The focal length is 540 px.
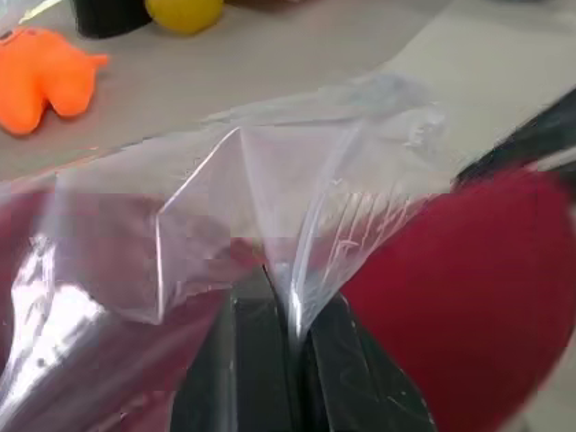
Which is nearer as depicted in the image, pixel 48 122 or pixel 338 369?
pixel 338 369

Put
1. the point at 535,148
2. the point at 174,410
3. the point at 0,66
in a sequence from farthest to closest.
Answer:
the point at 0,66 > the point at 535,148 > the point at 174,410

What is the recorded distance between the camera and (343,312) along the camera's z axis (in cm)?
7.9

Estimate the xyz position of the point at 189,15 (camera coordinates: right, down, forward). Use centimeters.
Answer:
(-7.6, -15.5, 42.3)

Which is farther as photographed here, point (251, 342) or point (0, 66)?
point (0, 66)

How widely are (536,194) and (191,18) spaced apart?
36.1cm

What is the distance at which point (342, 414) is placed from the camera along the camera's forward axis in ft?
0.20

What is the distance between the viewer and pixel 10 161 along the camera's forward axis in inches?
13.23

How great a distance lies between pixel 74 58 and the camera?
0.36 metres

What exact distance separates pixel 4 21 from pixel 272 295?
0.39 metres

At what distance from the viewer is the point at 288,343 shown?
7.3 centimetres

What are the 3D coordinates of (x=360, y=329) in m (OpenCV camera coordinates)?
(0.010, 0.016, 0.076)

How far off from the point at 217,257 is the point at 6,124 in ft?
0.98

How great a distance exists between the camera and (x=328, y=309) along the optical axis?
79 millimetres

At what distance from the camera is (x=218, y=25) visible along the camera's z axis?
1.437 feet

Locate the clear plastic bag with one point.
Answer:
(244,205)

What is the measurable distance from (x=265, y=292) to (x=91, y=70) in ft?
1.11

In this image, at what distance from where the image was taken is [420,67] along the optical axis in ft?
1.17
